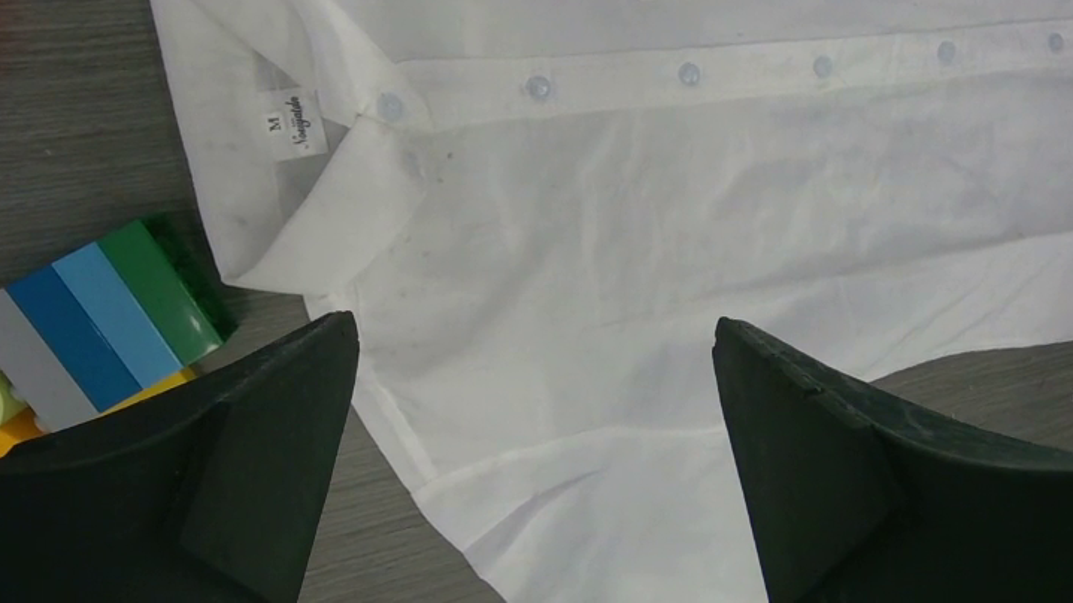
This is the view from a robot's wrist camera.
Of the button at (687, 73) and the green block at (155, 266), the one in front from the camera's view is the green block.
